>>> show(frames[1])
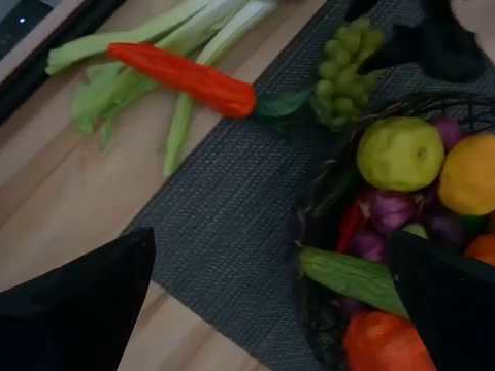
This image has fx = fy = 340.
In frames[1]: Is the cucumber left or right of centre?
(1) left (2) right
2
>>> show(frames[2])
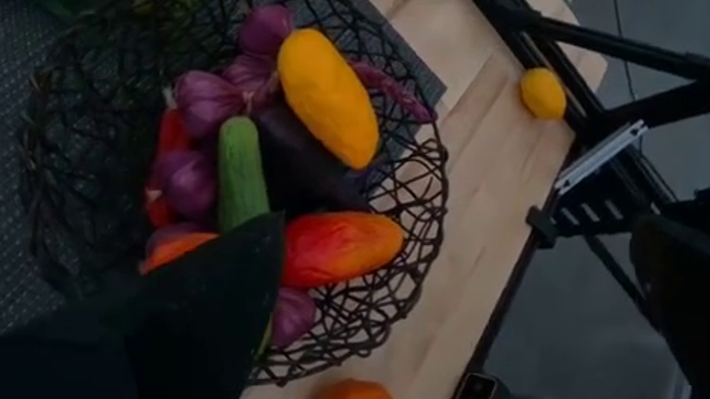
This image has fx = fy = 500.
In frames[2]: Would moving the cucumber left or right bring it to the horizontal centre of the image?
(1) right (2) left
1
